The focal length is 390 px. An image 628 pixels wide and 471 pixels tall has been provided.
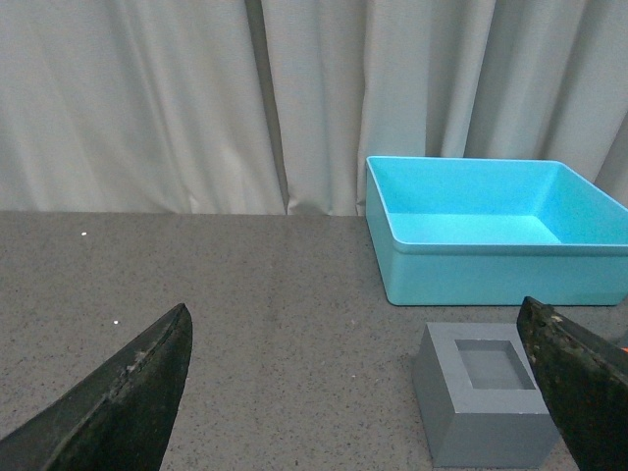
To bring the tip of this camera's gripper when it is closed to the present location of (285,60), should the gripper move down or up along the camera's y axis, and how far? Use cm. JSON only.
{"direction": "up", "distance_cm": 25.1}

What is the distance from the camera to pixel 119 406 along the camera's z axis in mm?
67

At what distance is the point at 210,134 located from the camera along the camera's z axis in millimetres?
593

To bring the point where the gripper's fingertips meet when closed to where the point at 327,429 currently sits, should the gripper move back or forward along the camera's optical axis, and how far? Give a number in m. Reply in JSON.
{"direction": "forward", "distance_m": 0.248}

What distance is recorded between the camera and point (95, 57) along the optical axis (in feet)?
1.67

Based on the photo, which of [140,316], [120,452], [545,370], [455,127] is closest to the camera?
[120,452]

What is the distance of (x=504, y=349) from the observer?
0.34 meters

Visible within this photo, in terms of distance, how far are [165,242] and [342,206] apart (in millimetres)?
290

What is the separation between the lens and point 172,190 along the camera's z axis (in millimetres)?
641

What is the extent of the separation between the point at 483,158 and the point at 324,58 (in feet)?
1.01

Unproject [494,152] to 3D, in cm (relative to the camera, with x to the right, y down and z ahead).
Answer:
(29.3, -14.4, 63.2)

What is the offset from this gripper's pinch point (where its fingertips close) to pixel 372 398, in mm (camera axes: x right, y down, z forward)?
(47, 133, 275)

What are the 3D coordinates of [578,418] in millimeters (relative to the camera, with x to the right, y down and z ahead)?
(55, 37, 80)

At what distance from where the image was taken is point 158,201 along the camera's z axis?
63.7cm

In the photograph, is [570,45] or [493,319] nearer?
[493,319]

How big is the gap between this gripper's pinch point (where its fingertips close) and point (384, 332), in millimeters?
364

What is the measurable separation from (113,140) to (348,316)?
423 millimetres

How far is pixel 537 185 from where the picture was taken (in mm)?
652

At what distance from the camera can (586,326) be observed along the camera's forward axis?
1.541 feet

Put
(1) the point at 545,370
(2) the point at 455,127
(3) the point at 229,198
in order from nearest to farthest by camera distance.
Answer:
(1) the point at 545,370 < (2) the point at 455,127 < (3) the point at 229,198

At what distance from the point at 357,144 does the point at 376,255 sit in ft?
0.59

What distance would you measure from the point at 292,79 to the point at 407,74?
6.25 inches

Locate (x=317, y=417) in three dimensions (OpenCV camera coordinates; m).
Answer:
(0.004, 0.162, 0.358)

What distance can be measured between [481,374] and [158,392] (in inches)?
12.32

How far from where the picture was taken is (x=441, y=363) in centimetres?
31.7

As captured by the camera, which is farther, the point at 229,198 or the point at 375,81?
the point at 229,198

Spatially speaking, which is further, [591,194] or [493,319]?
[591,194]
